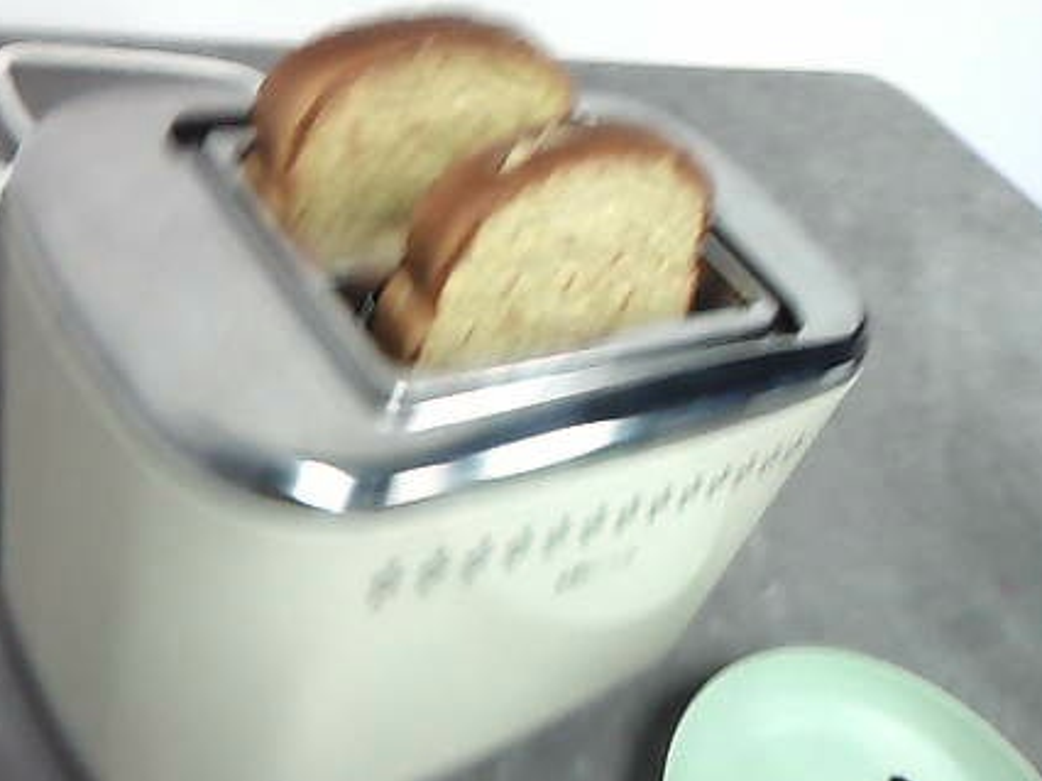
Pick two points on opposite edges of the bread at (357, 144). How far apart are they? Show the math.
Real size ~ 8.4 cm
Edges: (277, 214), (497, 24)
Size in pixels = sqrt((497 - 277)**2 + (214 - 24)**2) = 291 px
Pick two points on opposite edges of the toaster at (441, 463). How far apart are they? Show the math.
Real size ~ 25.0 cm
Edges: (1, 463), (793, 463)
Size in pixels = 793 - 1 = 792 px
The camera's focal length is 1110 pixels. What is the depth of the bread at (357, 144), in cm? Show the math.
Distance from the camera = focal length * real size / size in pixels = 1110 * 8.4 / 291 = 32.0 cm
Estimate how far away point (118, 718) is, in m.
0.316
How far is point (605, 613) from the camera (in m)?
0.370
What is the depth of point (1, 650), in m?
0.391
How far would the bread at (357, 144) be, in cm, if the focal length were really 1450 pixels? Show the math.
Distance from the camera = focal length * real size / size in pixels = 1450 * 8.4 / 291 = 41.9 cm
